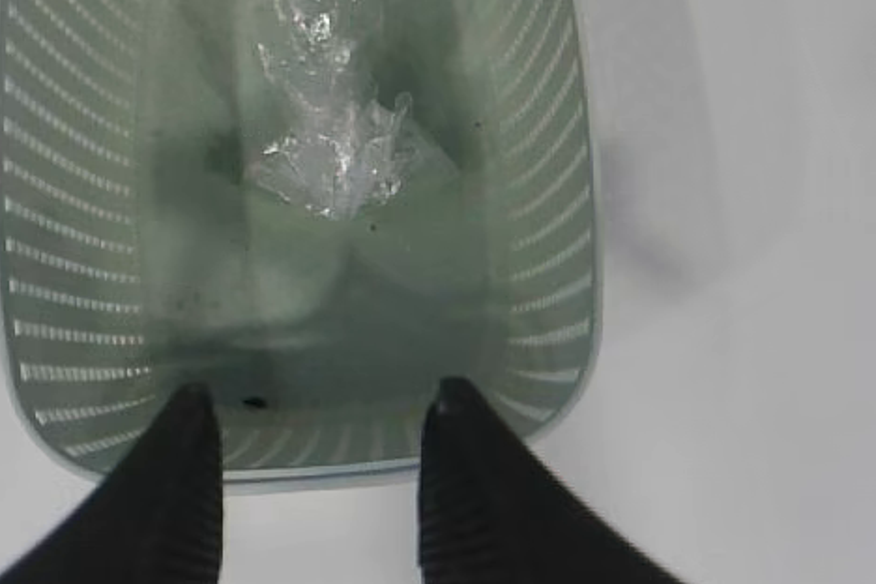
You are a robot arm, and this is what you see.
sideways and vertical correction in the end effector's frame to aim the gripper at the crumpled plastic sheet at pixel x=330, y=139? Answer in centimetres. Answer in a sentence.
In the tool frame, pointing the fingers straight at the crumpled plastic sheet at pixel x=330, y=139 calls for a shift of 0.8 cm to the right and 2.5 cm down.
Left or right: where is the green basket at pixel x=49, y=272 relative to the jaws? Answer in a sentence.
The green basket at pixel x=49, y=272 is positioned to the gripper's left.
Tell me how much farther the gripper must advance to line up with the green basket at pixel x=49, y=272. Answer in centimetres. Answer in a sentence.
Ignoring sideways offset, the green basket at pixel x=49, y=272 is ahead of the fingertips along the gripper's axis by 13.4 cm.
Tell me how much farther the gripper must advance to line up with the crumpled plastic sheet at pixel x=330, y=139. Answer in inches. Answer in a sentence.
The along-axis distance from the fingertips to the crumpled plastic sheet at pixel x=330, y=139 works out to 6.9 in.
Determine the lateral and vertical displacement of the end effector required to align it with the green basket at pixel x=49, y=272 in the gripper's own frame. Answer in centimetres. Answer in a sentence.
In the gripper frame, pointing the fingers straight at the green basket at pixel x=49, y=272 calls for a shift of 7.3 cm to the left and 5.0 cm down.
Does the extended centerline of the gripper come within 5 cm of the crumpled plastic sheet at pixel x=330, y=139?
yes
